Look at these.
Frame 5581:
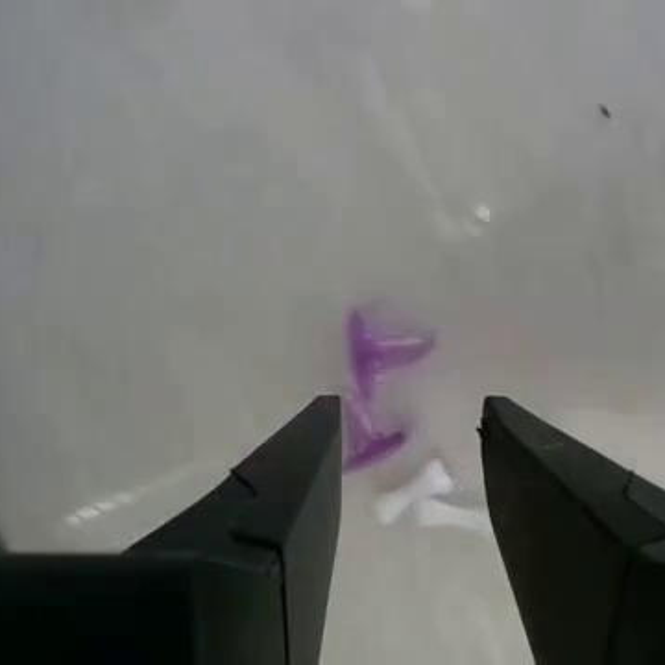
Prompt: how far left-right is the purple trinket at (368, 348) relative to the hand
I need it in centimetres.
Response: 1.1cm left.

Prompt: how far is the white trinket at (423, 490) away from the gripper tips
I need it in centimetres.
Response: 6.3cm.

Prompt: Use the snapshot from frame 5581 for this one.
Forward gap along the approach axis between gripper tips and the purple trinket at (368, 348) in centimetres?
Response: 5.7cm.

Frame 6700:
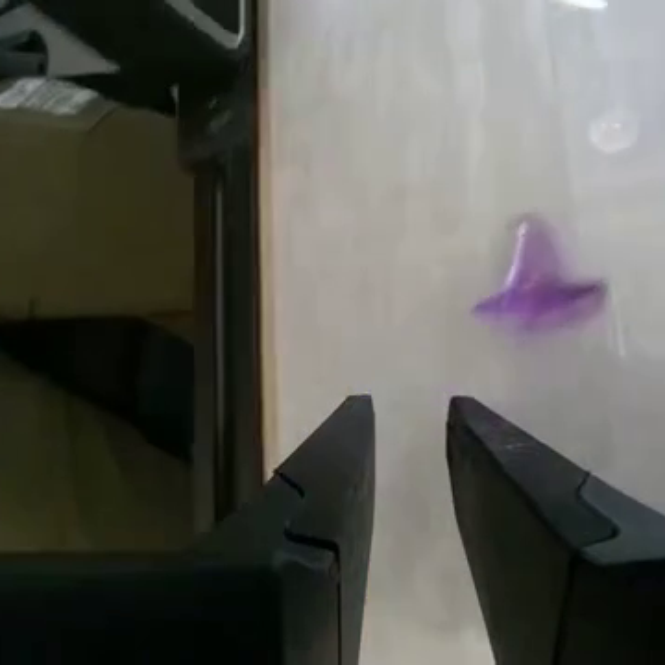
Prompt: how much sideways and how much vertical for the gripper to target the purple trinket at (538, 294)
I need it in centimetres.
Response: 2.4cm right / 2.0cm up.

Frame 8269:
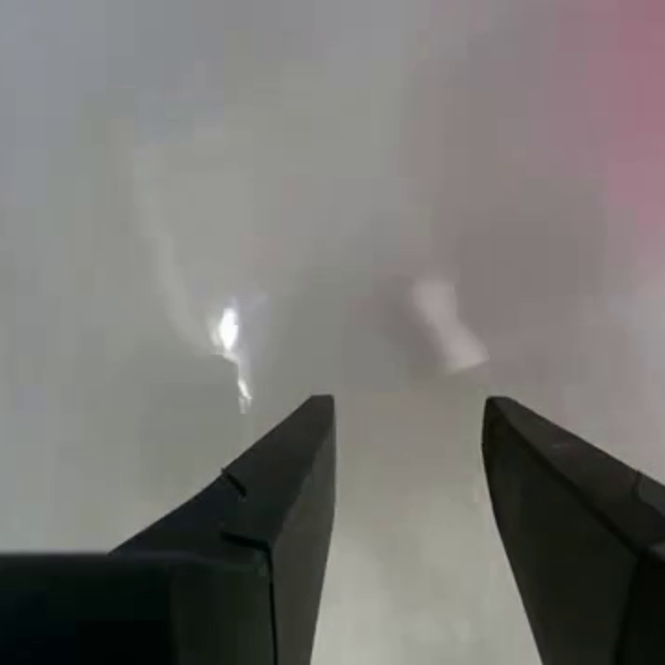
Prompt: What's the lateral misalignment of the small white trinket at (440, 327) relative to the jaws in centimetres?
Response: 0.8cm right.

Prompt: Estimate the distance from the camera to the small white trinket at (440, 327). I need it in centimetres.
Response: 16.1cm.

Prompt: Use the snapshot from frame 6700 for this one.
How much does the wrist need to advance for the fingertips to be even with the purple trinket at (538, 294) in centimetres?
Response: 2.1cm.

